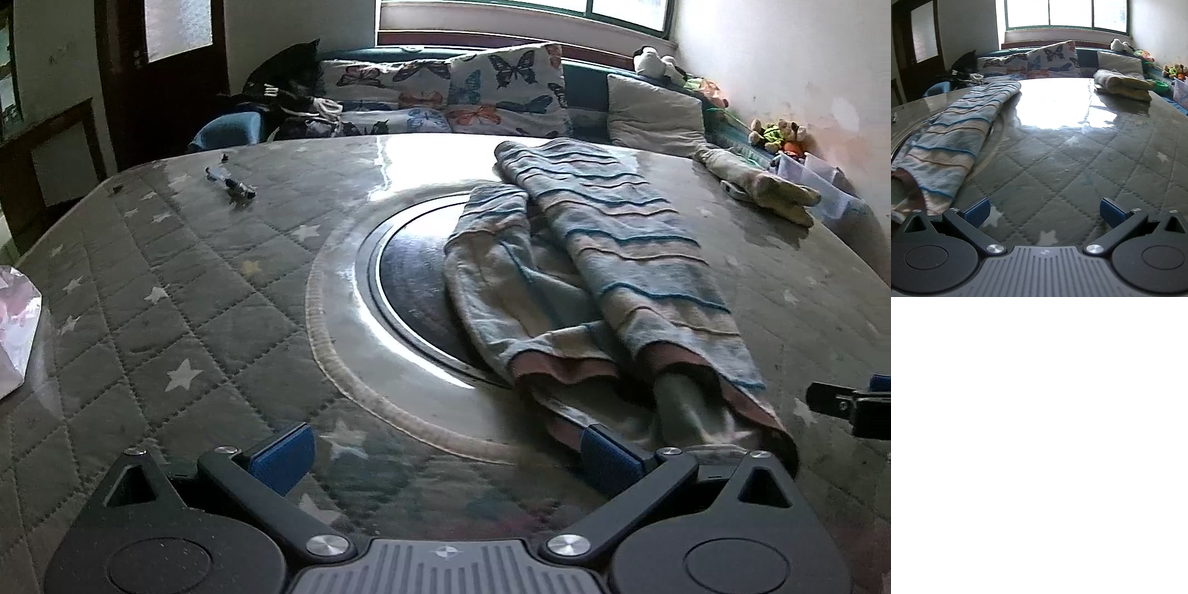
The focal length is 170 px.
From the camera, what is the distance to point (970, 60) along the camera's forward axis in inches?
64.64

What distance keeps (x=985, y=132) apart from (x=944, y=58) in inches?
85.72

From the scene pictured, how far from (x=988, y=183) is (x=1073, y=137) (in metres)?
0.144

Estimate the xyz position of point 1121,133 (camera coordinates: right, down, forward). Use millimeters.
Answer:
(138, -27, 266)

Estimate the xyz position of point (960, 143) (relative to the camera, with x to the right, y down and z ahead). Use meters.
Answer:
(-0.106, -0.008, 0.214)

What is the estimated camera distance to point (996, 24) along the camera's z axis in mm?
1584

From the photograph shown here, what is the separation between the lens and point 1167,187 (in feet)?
0.544

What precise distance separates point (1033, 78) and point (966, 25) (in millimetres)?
1124

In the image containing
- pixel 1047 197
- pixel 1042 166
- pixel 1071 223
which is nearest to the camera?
pixel 1071 223

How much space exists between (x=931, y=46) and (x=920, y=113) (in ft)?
7.679

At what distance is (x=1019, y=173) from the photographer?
0.202m

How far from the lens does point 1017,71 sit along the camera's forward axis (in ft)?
5.550

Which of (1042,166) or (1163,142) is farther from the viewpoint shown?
(1163,142)

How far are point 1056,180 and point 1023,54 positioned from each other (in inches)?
70.75

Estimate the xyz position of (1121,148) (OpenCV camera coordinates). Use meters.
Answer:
(0.122, -0.002, 0.234)

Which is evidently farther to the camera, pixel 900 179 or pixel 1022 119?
pixel 1022 119

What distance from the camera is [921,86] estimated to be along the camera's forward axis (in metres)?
1.994

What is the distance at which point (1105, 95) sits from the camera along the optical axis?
1.389 feet

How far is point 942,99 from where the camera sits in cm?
49.9

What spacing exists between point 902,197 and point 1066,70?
184.7 centimetres

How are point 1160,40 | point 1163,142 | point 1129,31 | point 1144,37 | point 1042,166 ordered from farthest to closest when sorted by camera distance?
1. point 1129,31
2. point 1144,37
3. point 1160,40
4. point 1163,142
5. point 1042,166

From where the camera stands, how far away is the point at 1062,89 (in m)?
0.463

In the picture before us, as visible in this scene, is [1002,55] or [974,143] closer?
[974,143]
